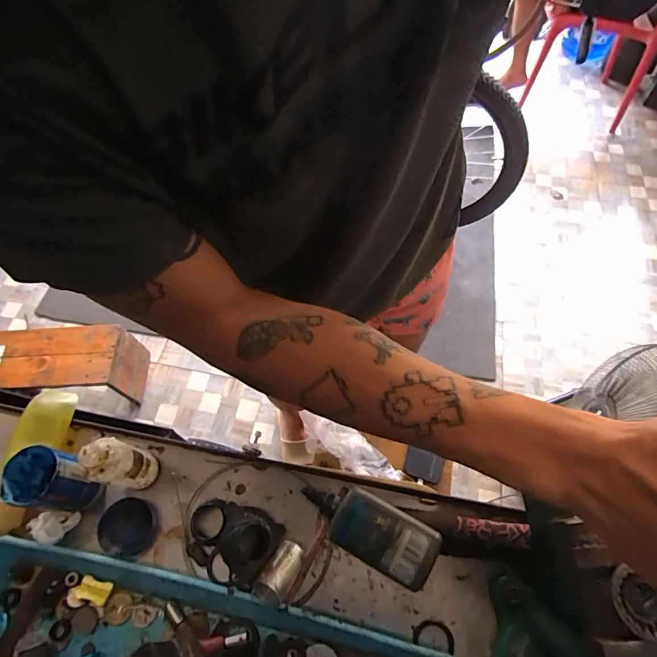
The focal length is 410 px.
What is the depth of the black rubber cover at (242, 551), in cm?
42.0
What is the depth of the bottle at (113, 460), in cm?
41.1
